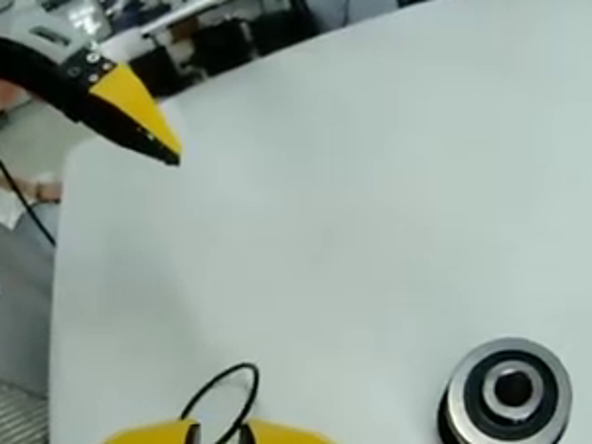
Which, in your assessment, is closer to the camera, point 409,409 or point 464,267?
point 409,409

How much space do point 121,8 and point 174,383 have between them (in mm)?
3530

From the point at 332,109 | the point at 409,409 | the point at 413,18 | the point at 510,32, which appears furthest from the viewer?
the point at 413,18

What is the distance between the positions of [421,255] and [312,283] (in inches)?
2.09

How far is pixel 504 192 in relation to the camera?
21.0cm

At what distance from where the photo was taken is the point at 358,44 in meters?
0.517

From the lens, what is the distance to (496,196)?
0.209m

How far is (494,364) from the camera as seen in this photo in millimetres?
116

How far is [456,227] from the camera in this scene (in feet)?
0.653

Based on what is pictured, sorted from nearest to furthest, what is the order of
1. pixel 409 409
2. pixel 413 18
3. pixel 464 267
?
pixel 409 409
pixel 464 267
pixel 413 18

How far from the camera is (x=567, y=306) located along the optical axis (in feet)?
0.471

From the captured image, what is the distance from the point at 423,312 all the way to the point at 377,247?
47mm

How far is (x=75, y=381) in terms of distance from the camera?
17.2 centimetres

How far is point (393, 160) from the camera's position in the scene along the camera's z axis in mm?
263

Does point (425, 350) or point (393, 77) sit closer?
point (425, 350)

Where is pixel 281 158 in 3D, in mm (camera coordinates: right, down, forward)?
(-10, -46, 303)

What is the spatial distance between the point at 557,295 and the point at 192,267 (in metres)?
0.186

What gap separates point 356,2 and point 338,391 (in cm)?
217.4

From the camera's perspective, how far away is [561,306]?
0.475 ft

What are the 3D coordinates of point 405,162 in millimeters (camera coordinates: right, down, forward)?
(70, -37, 257)

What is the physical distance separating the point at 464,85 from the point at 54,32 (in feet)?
1.033

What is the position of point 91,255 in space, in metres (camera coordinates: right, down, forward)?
(-0.140, 0.024, 0.264)

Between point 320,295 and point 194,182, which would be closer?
point 320,295
